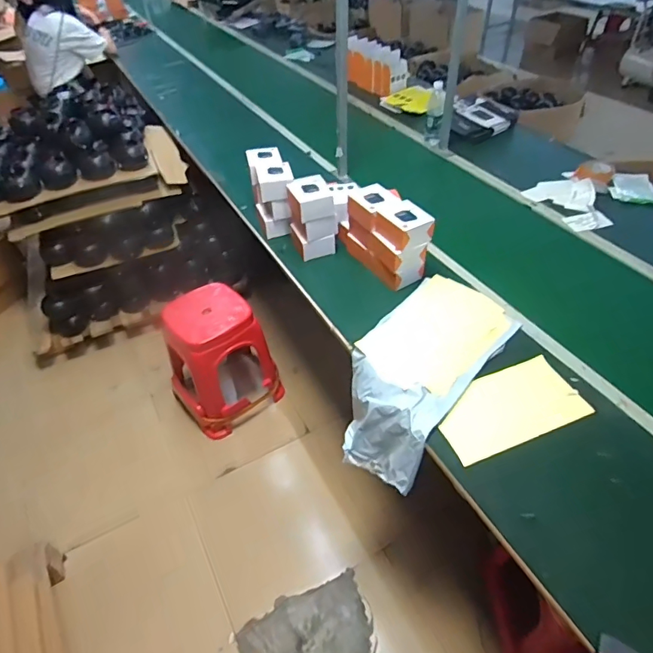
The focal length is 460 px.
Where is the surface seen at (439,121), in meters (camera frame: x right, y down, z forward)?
(0.407, -0.740, 1.664)

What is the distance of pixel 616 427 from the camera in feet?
2.913

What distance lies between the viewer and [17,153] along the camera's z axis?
172.3cm

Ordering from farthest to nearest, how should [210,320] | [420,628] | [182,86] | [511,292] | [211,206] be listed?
[182,86] > [211,206] > [511,292] > [210,320] > [420,628]

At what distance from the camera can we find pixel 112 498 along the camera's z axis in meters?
1.579

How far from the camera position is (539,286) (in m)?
1.589

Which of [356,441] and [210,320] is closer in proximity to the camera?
[356,441]

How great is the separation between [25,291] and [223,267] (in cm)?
95.6

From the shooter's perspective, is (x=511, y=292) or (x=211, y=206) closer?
(x=511, y=292)

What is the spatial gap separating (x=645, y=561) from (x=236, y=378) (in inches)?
57.02

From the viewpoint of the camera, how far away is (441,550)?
131.4cm

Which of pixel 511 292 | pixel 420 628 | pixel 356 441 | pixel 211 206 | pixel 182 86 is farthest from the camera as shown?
pixel 182 86

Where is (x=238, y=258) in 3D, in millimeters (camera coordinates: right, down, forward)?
(-380, -295, 1999)

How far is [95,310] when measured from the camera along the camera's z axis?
1.893 m

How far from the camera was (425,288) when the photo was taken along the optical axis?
1155 mm

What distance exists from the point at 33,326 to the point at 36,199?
63.3 cm

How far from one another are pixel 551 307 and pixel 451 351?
30.28 inches

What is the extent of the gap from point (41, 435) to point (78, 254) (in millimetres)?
695

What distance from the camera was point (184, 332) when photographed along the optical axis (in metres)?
1.488

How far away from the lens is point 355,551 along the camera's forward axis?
1.412 meters

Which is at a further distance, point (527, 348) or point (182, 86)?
point (182, 86)

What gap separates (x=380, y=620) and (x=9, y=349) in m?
1.765

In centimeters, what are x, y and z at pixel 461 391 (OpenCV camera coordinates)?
(28.2, 13.6, 96.3)
